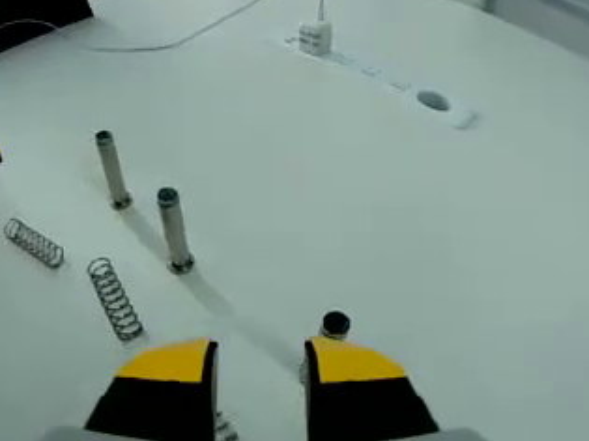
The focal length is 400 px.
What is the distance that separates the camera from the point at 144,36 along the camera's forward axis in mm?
473

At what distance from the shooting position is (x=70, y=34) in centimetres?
47.7

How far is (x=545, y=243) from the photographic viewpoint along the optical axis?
0.27 meters

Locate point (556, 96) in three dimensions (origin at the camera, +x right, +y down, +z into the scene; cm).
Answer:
(39.1, -16.3, 46.7)

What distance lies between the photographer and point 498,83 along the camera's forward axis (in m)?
0.47

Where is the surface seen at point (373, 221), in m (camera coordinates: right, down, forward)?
(0.055, 0.001, 0.272)

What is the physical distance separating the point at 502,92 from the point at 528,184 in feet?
0.63

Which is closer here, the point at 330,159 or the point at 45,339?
the point at 45,339

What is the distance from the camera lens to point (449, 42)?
1.844 ft

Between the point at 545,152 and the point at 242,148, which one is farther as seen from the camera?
the point at 545,152

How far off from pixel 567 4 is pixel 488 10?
0.21 meters

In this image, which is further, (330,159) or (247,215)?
(330,159)

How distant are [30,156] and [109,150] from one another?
0.418 ft

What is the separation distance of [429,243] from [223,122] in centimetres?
20.4

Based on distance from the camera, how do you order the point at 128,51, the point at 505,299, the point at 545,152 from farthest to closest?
1. the point at 128,51
2. the point at 545,152
3. the point at 505,299

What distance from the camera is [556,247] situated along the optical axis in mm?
264

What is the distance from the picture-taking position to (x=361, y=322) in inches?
8.53

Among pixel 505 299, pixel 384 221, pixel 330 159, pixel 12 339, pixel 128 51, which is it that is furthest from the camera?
pixel 128 51

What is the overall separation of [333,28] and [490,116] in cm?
27.9

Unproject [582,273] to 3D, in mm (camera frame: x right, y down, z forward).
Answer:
(223, 51, 246)

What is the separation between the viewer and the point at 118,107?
0.34 metres

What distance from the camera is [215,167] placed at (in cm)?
29.7

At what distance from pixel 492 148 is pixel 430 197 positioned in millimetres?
117
